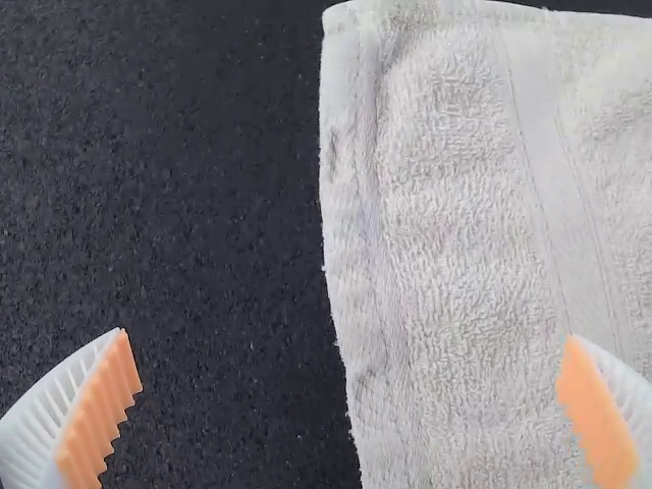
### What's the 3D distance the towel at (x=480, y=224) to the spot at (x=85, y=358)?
0.118 metres

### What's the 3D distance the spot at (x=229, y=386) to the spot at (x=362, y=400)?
0.038 metres

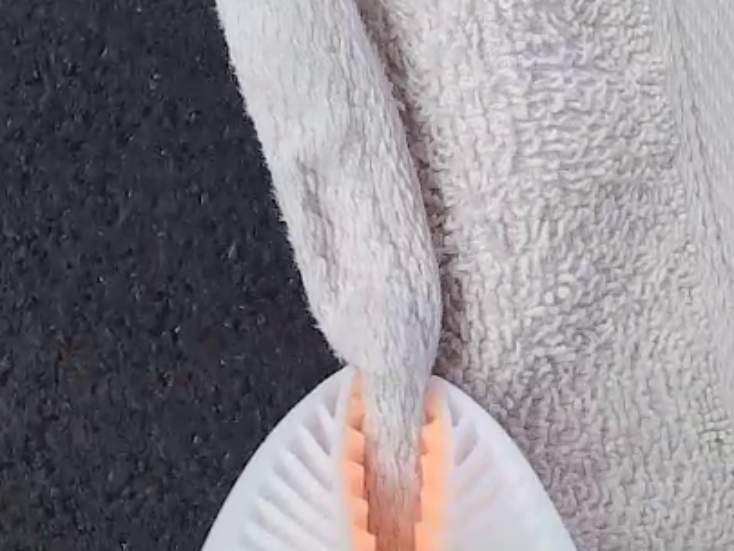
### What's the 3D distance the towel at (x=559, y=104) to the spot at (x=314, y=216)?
0.034 metres

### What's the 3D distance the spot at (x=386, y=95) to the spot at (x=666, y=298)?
0.043 metres

